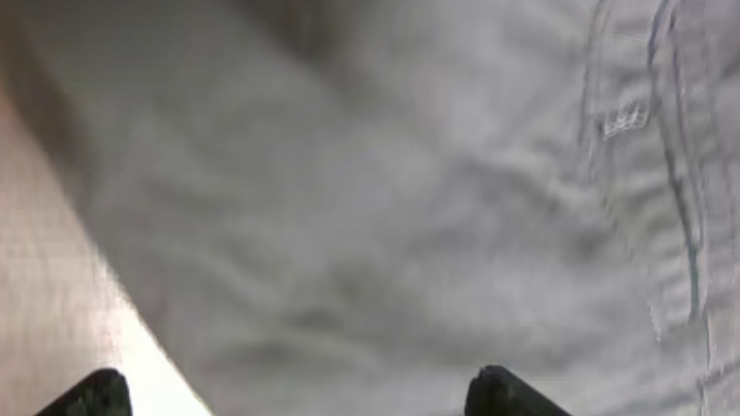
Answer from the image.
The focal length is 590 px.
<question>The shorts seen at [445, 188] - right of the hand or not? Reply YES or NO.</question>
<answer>YES</answer>
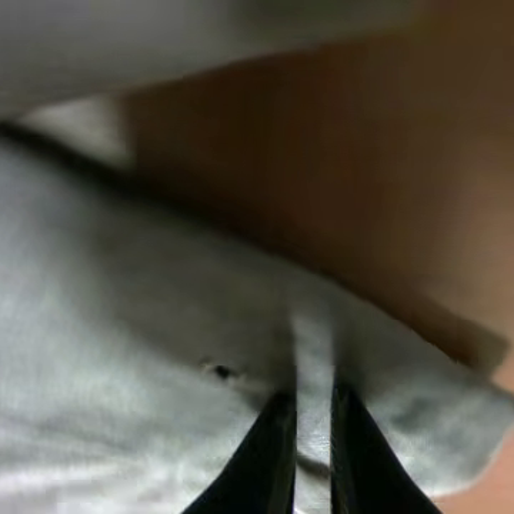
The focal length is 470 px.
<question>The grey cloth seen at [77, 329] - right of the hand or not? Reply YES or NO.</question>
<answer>NO</answer>
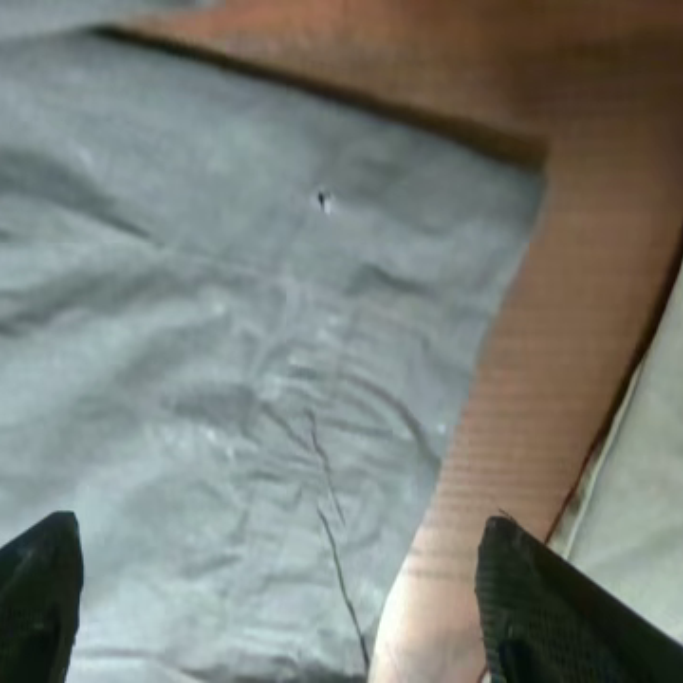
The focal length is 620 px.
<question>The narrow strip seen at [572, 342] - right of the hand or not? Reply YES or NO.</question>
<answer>YES</answer>
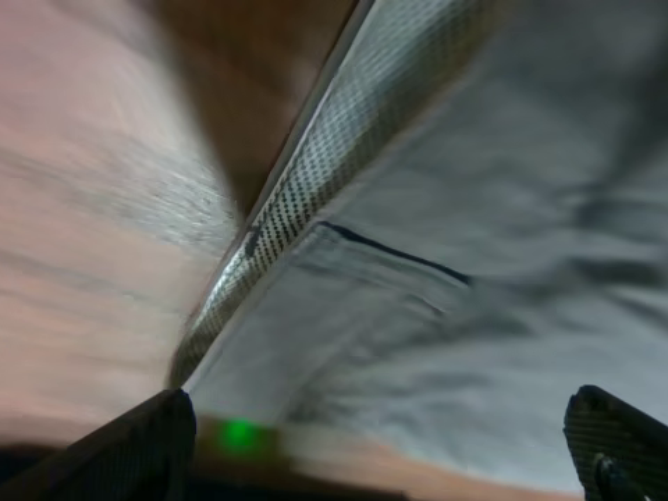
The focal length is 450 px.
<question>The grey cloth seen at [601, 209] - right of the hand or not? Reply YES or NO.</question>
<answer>YES</answer>
